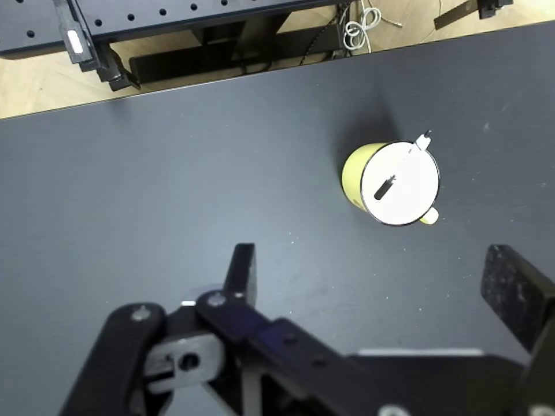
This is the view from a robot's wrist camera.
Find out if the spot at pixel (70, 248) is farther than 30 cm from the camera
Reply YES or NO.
YES.
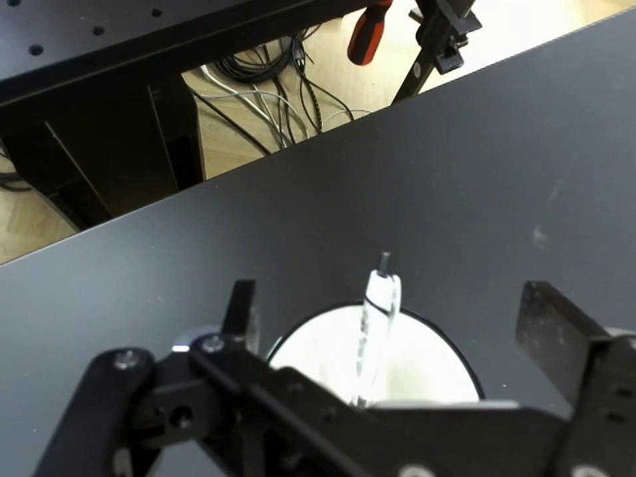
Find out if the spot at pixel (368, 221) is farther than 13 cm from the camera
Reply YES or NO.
YES.
